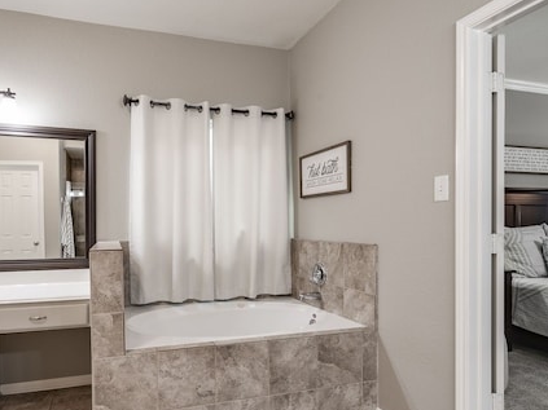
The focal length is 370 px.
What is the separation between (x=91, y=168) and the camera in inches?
99.0

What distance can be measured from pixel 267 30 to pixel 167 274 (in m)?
2.00

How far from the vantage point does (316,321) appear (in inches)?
95.0

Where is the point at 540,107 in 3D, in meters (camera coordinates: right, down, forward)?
(2.79, -1.02, 4.40)

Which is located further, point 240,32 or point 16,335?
point 240,32

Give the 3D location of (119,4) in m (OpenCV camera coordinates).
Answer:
(-1.04, -1.34, 2.40)

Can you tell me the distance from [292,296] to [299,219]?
2.08ft

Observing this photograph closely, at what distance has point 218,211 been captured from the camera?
2820 mm

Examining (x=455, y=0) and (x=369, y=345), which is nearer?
(x=455, y=0)

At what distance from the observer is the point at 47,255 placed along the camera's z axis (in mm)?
2386

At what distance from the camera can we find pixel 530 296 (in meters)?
3.52

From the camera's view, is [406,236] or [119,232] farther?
[119,232]

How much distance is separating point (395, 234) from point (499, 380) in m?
0.78

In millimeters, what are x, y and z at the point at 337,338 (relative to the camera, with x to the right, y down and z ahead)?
(346, 755, 2130)

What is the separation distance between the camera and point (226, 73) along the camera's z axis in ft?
9.87

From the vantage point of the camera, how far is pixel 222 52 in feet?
9.83

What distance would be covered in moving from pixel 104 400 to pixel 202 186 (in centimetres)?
156

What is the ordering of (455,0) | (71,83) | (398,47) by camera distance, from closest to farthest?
(455,0)
(398,47)
(71,83)

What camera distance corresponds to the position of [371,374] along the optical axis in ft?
7.26

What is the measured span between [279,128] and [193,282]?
1388 millimetres

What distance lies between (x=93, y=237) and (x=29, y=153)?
2.39 feet

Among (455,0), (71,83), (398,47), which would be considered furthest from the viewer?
(71,83)

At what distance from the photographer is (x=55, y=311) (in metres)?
1.96
